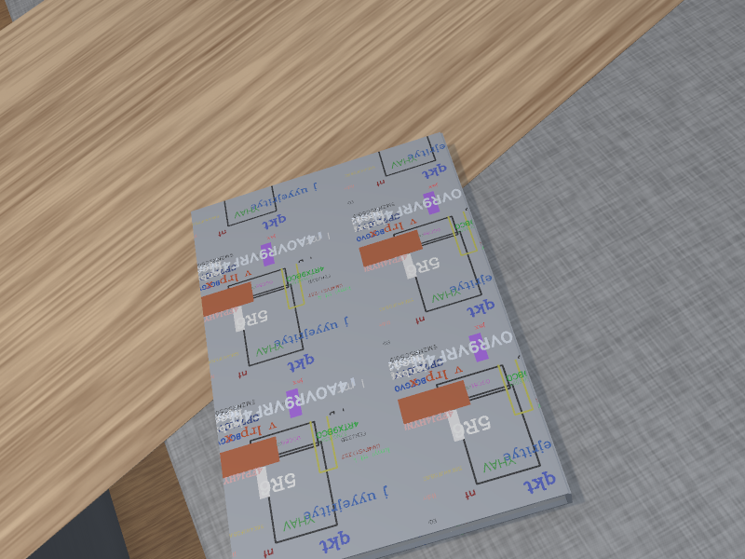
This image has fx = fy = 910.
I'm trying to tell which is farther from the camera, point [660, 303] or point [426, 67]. Point [426, 67].
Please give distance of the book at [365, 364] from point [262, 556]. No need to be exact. It comes to 4 inches.
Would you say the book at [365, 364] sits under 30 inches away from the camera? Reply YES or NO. YES
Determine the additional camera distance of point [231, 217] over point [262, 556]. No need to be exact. The gap is 4 inches.
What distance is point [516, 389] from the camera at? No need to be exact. Estimated at 15 inches.
